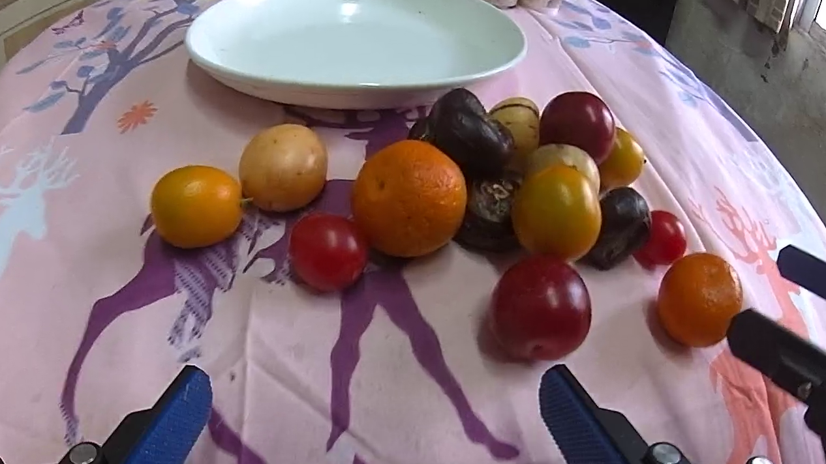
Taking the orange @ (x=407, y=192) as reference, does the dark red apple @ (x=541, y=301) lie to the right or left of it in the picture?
right
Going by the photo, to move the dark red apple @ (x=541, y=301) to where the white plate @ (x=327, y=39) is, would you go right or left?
left
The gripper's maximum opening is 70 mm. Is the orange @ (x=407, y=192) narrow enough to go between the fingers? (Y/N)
Y
